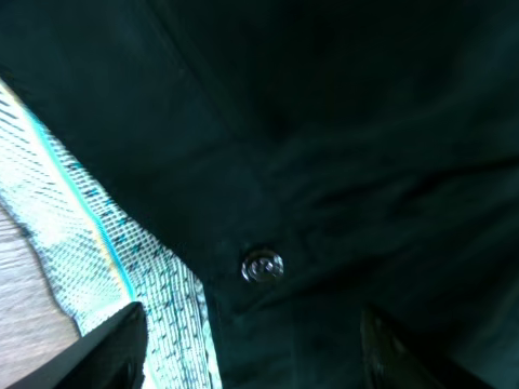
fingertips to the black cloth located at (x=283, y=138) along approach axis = 0.045m
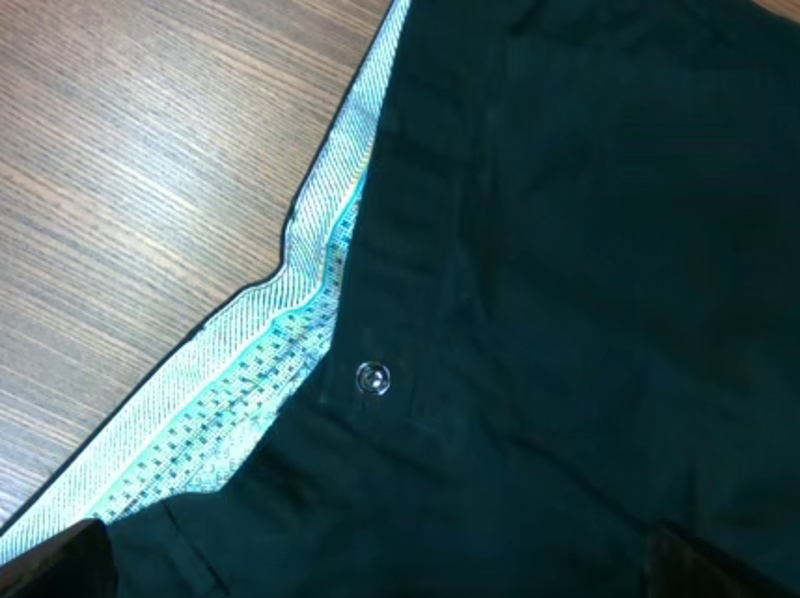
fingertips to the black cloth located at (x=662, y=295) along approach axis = 0.195m
